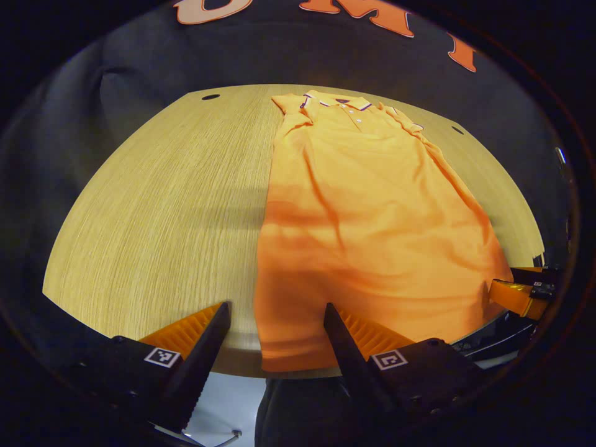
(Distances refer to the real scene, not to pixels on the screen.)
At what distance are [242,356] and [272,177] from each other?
8.27 inches

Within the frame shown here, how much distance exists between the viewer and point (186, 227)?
0.182 m

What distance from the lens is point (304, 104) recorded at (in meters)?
0.350

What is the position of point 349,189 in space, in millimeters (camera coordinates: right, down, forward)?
(59, -45, 221)

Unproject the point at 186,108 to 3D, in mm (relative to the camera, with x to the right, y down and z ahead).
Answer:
(-287, -356, 387)

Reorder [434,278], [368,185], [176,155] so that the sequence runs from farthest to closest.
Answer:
[176,155] → [368,185] → [434,278]

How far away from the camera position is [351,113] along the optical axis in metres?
0.362

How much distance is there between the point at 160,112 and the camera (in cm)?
39.4

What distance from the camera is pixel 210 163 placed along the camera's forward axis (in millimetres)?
243

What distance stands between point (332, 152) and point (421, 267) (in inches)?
7.93

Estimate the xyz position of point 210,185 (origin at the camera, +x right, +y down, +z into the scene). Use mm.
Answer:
(-104, -53, 219)

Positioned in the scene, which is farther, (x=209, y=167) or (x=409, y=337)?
(x=209, y=167)

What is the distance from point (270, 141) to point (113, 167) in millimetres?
313

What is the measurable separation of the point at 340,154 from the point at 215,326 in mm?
266

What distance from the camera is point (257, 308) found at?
14.1 cm

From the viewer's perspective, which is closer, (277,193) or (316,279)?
(316,279)

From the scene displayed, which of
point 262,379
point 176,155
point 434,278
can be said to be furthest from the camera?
point 176,155

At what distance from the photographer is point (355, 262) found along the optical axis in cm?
16.8

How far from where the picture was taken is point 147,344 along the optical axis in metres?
0.057

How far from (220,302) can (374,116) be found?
1.598ft

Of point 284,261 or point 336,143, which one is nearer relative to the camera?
point 284,261

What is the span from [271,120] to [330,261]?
308 millimetres

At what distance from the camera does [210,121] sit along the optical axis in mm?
324
